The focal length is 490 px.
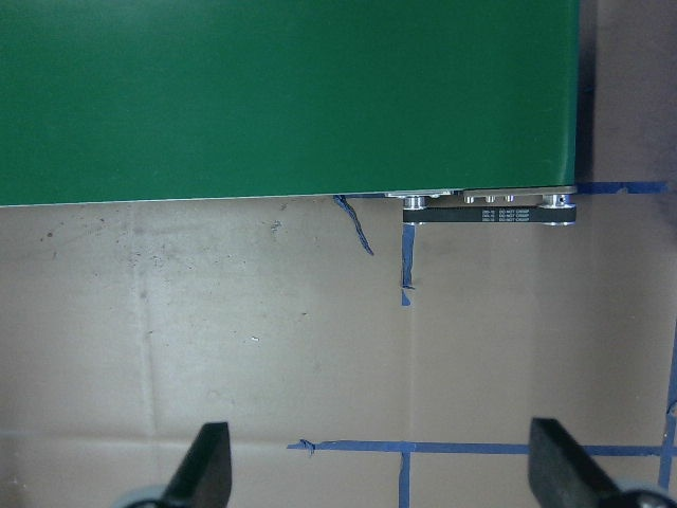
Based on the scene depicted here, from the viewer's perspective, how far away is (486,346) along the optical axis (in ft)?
1.452

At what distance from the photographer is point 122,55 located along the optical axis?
353 mm

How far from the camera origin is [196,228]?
440mm

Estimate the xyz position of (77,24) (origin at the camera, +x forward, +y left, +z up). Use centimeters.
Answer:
(35.2, 18.9, 16.6)

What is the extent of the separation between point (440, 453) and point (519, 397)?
9.2cm

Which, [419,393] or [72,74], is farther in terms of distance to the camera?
[419,393]

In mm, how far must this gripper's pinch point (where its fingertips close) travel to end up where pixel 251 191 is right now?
237

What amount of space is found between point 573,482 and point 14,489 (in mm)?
585

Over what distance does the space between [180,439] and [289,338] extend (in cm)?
15.5

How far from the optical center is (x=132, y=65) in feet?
1.159

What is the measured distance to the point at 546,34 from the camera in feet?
1.083

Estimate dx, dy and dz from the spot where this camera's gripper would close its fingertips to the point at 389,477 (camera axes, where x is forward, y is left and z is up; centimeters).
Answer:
(31.3, -3.6, -15.7)

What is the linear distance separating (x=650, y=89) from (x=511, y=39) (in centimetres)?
14.6

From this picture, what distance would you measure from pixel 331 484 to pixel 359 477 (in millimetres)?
28

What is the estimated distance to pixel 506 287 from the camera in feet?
1.414

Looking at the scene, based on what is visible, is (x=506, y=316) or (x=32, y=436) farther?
(x=32, y=436)

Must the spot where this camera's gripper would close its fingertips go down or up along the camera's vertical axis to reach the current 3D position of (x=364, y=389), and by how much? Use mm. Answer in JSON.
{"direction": "down", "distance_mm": 68}

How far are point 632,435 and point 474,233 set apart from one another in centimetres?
24.0

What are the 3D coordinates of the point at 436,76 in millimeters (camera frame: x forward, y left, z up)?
(340, -67, 124)

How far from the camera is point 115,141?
36.2cm

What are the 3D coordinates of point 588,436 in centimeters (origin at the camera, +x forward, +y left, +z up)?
(45.1, -22.9, -16.7)

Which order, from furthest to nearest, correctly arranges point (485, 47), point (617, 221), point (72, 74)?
point (617, 221) → point (72, 74) → point (485, 47)

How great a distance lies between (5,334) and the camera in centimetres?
47.3

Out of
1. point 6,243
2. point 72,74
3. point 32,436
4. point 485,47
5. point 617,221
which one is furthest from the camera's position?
point 32,436

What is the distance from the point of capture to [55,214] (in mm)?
447

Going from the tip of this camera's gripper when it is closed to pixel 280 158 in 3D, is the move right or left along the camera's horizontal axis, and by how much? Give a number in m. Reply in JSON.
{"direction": "left", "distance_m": 0.055}
